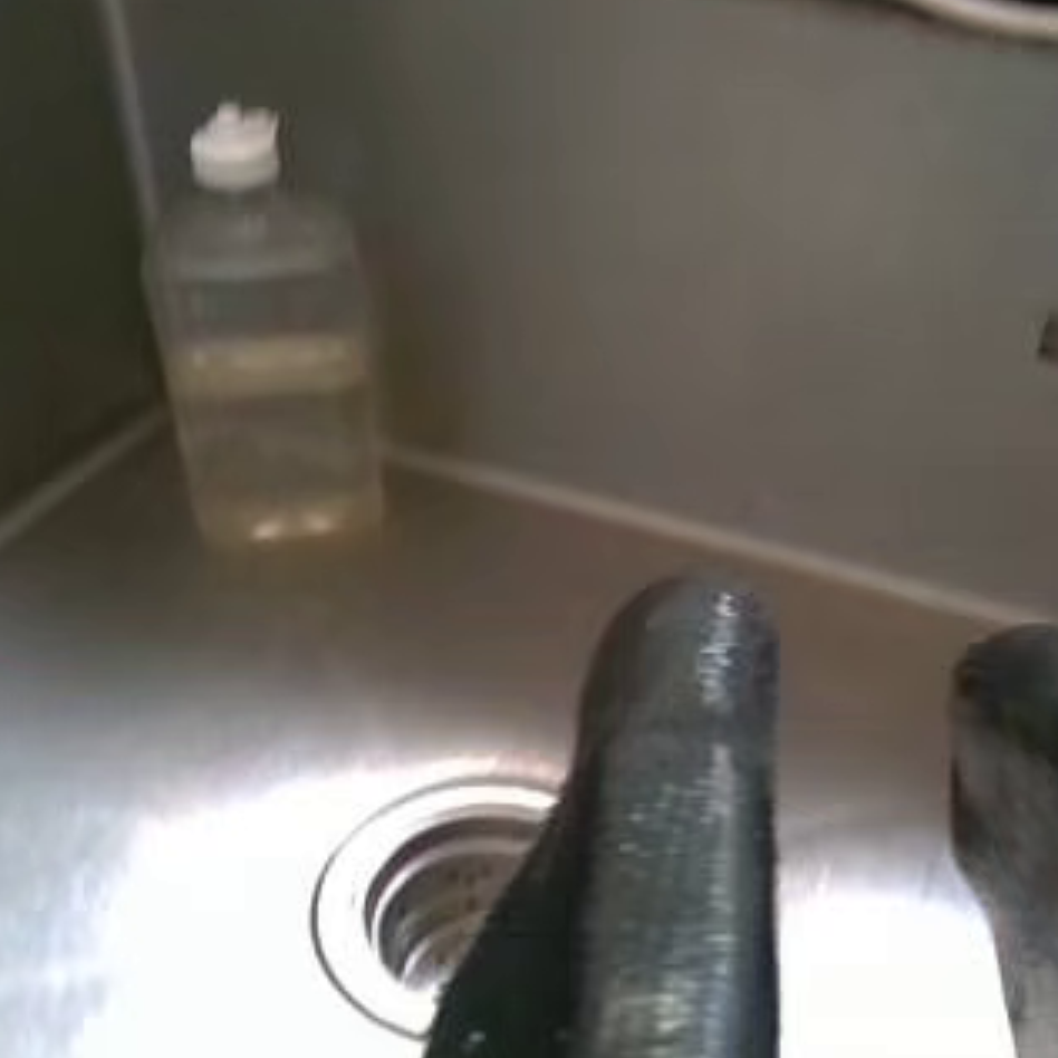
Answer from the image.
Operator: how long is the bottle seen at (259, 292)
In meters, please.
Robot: 0.164 meters.
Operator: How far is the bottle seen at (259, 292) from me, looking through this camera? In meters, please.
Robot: 0.474 meters.
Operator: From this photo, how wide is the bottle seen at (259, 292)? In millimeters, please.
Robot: 77 millimeters.
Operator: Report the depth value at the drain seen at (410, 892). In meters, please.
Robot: 0.428 meters.
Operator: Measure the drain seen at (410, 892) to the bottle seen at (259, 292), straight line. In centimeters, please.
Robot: 21.6 centimeters.
